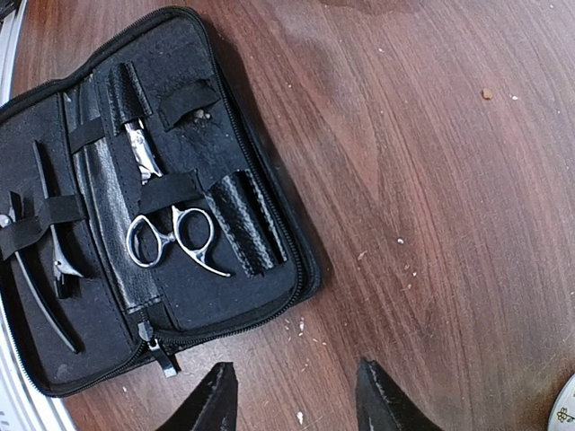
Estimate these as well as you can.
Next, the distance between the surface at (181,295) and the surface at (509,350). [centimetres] 22.1
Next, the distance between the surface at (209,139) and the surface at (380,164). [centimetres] 10.2
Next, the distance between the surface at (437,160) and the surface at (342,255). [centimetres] 8.6
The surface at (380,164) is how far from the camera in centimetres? 17.6
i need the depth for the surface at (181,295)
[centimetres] 16.3
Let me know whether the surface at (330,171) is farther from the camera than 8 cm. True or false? True.
